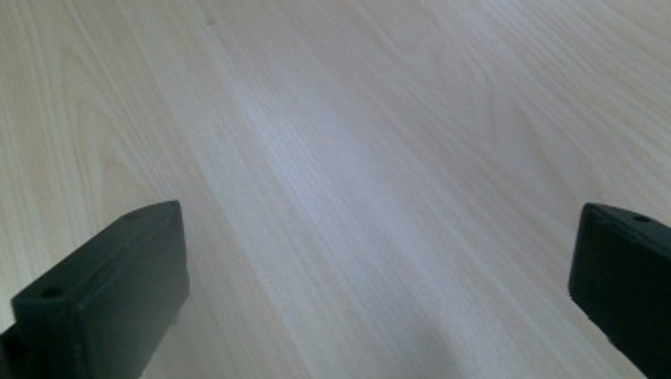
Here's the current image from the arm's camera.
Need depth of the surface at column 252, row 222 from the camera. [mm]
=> 185 millimetres
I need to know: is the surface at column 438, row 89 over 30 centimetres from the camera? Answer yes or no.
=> no
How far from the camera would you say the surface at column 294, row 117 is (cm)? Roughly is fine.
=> 21 centimetres
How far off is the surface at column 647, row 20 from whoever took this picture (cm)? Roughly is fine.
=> 23 centimetres
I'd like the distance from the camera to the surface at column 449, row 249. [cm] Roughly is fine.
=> 18 centimetres
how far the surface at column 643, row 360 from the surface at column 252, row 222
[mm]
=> 144 millimetres
